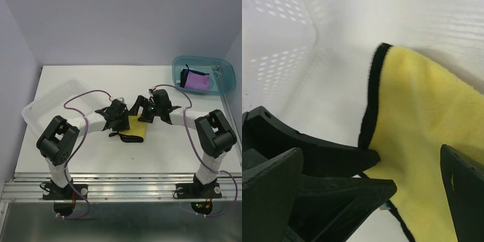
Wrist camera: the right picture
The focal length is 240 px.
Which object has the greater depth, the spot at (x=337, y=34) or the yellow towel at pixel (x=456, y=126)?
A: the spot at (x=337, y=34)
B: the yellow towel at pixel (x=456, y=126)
A
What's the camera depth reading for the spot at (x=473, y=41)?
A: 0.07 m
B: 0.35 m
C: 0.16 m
C
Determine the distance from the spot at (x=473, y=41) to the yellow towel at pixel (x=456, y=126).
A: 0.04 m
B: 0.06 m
B
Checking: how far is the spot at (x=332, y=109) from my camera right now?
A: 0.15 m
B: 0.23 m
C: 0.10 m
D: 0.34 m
D
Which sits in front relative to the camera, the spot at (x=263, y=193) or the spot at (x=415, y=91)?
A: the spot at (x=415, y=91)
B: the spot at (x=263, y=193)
B
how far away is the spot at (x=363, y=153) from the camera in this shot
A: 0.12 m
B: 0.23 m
B
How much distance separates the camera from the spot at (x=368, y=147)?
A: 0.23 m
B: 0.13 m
A
